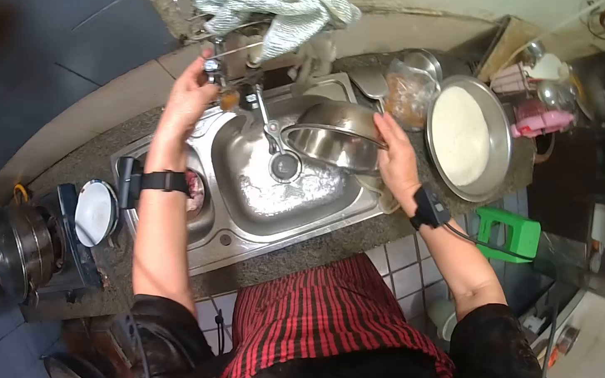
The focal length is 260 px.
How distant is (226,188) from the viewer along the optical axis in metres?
0.806

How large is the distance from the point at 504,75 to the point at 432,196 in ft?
2.022

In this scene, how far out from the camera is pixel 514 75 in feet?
1.760

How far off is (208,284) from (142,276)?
44.6 centimetres

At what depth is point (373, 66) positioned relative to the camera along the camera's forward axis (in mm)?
699

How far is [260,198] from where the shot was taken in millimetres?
873

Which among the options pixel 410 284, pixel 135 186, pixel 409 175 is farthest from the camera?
pixel 410 284

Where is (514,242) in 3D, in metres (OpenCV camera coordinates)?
(1.312, 0.310, 1.155)

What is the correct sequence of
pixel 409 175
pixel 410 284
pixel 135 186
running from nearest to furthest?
pixel 135 186, pixel 409 175, pixel 410 284

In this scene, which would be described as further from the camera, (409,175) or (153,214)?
(409,175)

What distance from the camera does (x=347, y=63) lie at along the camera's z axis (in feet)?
2.274

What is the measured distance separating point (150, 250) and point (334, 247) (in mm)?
541

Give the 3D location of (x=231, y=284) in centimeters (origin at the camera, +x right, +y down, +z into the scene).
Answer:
(-21.3, 28.1, 70.1)

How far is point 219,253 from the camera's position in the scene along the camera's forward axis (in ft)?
2.217

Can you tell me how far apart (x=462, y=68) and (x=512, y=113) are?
366 millimetres

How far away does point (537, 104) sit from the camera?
622mm

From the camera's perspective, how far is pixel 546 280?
1.623 m

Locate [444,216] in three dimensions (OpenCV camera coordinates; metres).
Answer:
(0.218, 0.040, 0.350)

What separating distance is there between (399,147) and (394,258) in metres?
1.270

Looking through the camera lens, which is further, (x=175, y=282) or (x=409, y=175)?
(x=409, y=175)

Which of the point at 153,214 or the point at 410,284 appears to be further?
the point at 410,284

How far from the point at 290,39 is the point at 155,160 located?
0.218 m

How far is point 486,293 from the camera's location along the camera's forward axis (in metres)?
0.274
